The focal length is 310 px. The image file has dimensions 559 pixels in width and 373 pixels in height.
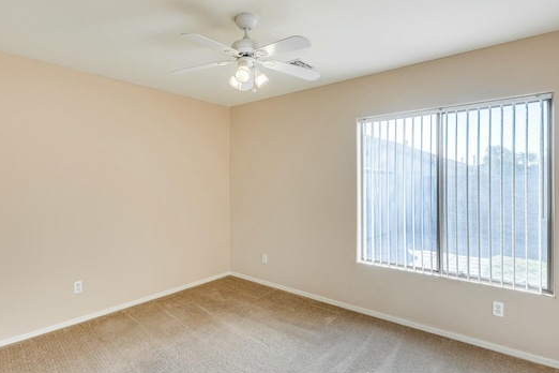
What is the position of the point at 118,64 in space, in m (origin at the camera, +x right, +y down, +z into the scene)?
(-1.55, -1.17, 2.89)

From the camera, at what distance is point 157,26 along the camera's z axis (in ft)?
7.16

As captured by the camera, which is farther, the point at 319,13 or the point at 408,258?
the point at 408,258

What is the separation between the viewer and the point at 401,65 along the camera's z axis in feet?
9.94

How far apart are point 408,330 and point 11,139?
4.01 meters

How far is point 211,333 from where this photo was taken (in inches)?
113

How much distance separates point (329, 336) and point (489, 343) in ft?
4.34

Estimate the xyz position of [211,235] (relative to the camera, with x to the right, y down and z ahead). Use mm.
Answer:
(-987, 702, 4397)

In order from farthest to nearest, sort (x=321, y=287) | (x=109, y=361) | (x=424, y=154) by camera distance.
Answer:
1. (x=321, y=287)
2. (x=424, y=154)
3. (x=109, y=361)

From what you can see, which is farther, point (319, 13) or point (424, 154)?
point (424, 154)

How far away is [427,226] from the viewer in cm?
301

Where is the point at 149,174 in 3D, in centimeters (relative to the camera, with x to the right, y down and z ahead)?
(-157, -15, 364)

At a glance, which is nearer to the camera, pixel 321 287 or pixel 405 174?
pixel 405 174

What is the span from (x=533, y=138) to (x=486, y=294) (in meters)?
1.32

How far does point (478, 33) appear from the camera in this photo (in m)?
2.40

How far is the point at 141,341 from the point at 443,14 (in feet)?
11.5

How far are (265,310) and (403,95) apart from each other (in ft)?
8.76

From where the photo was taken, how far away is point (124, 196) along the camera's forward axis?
3.41 m

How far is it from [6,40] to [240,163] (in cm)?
280

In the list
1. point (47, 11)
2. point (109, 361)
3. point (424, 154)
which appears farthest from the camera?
point (424, 154)

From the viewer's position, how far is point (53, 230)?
2.86 metres

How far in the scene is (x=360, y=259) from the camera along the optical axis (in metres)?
3.42

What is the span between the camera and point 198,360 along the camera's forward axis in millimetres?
2431
